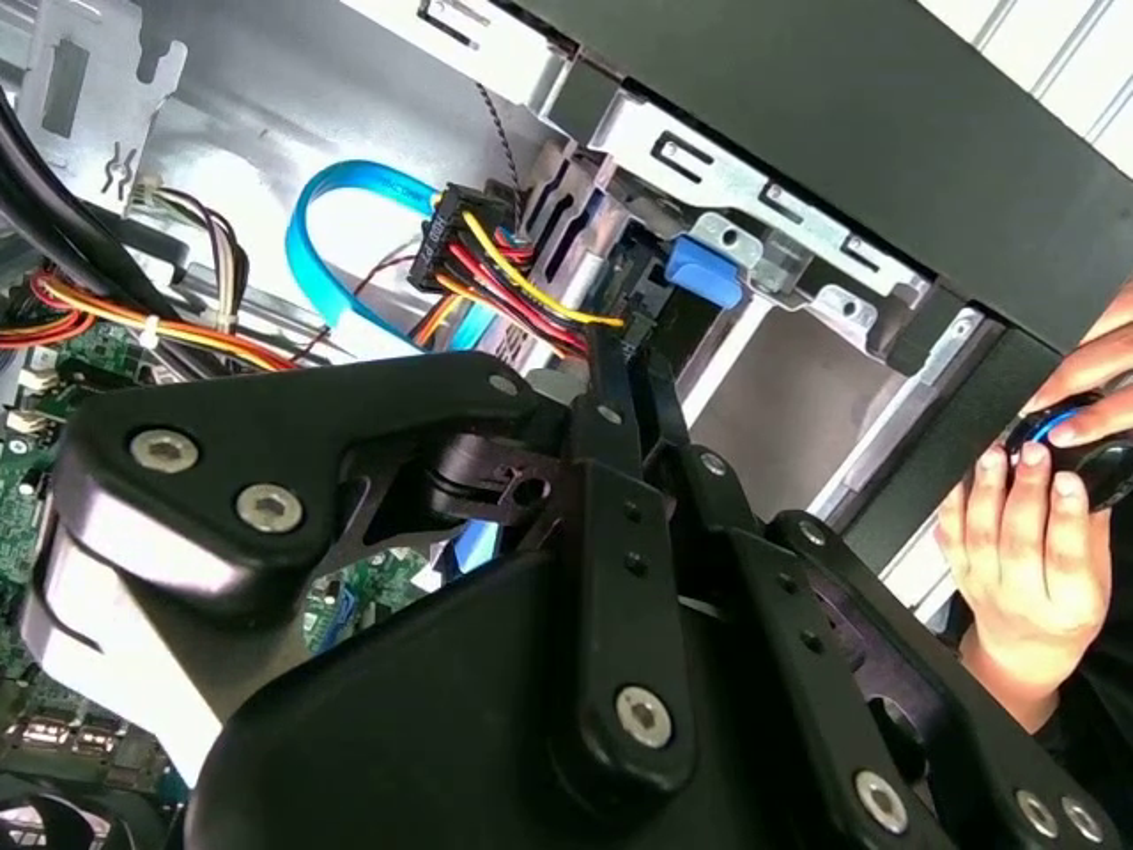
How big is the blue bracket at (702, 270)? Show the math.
Physical span ≈ 1.9 cm
Opposite edges: (667, 254), (745, 291)
Apparent span = √((745 - 667)² + (291 - 254)²) = 86 px
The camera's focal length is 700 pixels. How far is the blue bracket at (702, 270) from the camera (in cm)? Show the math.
Depth = focal length · physical span / apparent span = 700 · 1.9 / 86 = 15.5 cm
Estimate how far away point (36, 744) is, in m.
0.35
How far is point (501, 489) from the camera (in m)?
0.11
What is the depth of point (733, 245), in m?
0.15
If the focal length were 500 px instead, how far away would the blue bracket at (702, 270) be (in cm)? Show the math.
Depth = focal length · physical span / apparent span = 500 · 1.9 / 86 = 11.0 cm
